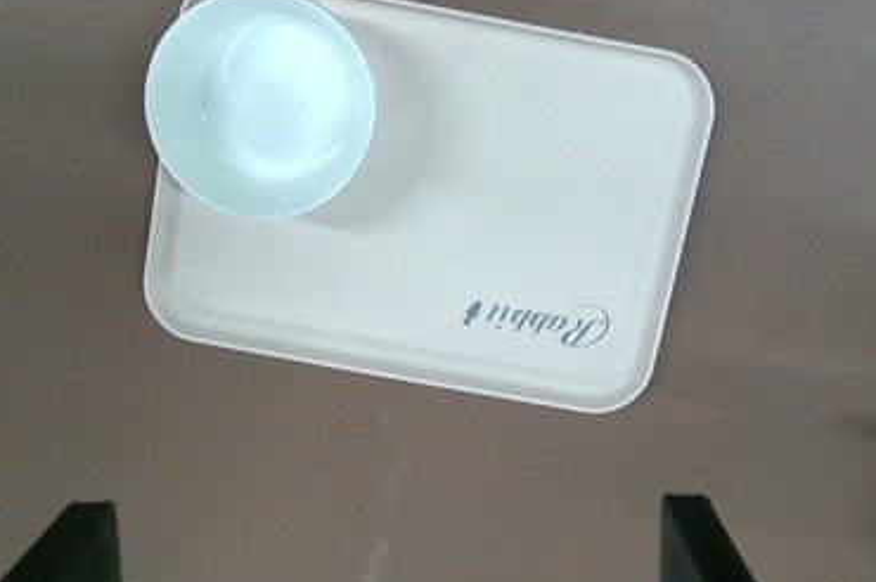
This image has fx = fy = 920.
The gripper should point straight at the bowl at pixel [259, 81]. How far must it move in each in-plane direction? Reply in plain English. Answer: 9.8cm to the left and 8.0cm up, then it's aligned.
depth of the tray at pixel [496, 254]
Reply in plain English. Answer: 54.4cm.
How far does the hand need to go straight ahead to be even with the bowl? Reply in plain English. Answer: Approx. 35.5cm.
Test item: indicate whether the tray is located left or right of the gripper. Reply in plain English. Answer: Right, judging by the image.
